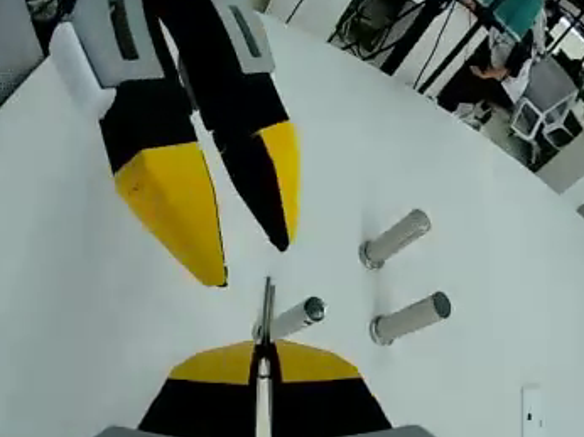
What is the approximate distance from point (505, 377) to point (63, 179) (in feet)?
1.48

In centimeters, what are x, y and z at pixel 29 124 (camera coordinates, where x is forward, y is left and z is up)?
(20.7, 19.4, 6.7)

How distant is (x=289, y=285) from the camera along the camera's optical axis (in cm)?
25.0

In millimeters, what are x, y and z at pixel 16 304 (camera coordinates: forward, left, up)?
(155, 153, -54)

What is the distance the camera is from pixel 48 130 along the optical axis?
213mm

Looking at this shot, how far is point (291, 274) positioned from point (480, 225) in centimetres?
29.6

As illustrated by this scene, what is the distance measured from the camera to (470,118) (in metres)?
2.24

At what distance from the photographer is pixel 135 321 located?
18.9 cm

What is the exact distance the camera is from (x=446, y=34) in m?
1.71

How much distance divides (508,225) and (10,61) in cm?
63.4

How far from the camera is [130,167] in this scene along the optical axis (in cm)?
9.4

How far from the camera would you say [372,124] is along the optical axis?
0.41 meters

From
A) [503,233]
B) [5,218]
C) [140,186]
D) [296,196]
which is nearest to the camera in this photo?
[140,186]

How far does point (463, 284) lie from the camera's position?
1.134ft

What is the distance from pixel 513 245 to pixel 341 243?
0.32 metres

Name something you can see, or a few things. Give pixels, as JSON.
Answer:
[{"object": "thin wire cotter", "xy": [265, 309]}]

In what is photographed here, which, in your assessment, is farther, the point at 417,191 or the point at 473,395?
the point at 417,191

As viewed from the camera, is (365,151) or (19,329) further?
(365,151)
